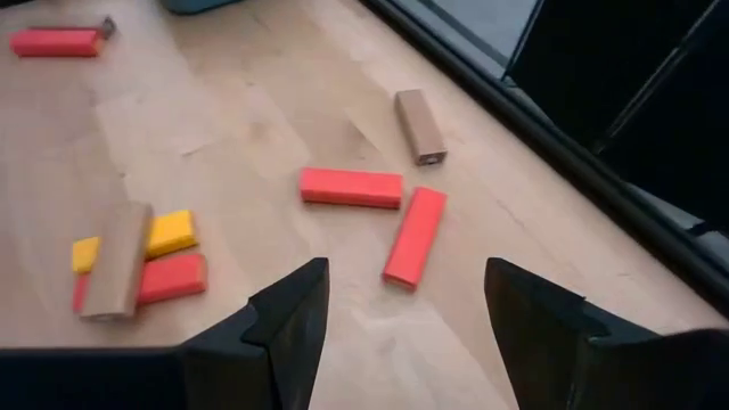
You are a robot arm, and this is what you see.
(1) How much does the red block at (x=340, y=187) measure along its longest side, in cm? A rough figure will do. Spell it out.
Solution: eight centimetres
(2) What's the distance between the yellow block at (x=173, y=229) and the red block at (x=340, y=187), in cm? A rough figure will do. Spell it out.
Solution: twelve centimetres
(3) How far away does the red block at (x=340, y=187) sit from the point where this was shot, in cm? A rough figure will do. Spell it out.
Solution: twenty-seven centimetres
